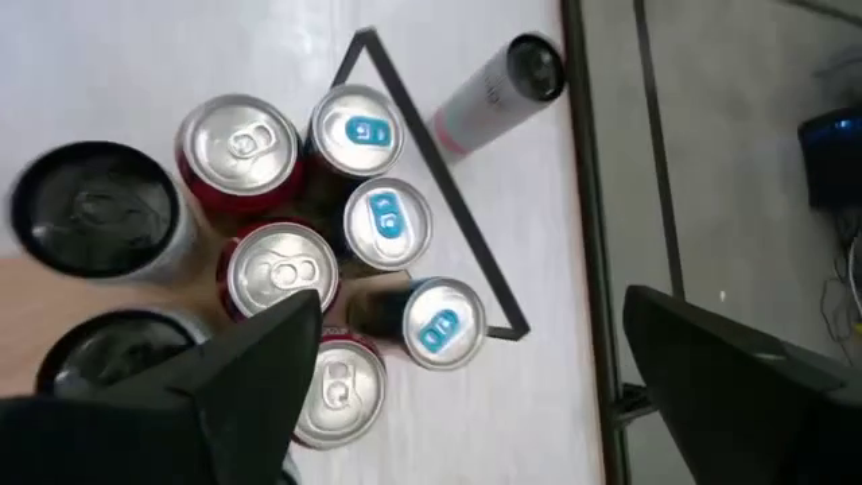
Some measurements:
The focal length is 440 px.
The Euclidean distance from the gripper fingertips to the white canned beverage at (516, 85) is 9.9 inches.
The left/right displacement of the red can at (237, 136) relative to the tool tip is 4.3 inches left.
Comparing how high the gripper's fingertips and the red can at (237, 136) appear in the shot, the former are lower.
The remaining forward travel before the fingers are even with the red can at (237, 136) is 5.2 inches.
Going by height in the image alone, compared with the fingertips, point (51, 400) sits lower.
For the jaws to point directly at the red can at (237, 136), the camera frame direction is up.
